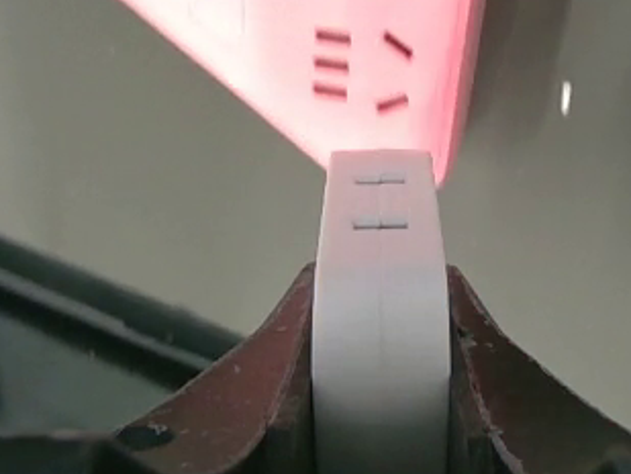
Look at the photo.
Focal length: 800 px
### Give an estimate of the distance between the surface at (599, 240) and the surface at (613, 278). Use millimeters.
12 mm

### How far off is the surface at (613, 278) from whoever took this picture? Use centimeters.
20.7 cm

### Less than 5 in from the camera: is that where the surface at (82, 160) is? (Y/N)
N

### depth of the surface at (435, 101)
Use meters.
0.170 m

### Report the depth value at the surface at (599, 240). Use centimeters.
20.3 cm

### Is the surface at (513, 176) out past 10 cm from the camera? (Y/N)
Y

